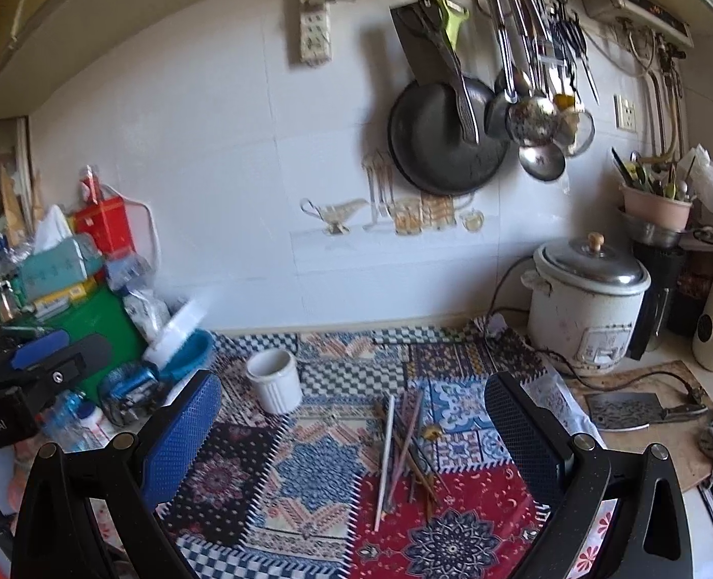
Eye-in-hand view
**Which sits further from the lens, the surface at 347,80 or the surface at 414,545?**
The surface at 347,80

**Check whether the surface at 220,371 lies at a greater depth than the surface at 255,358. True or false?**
True

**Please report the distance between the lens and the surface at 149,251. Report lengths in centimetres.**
65.3cm

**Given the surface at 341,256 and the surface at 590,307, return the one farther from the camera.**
The surface at 341,256

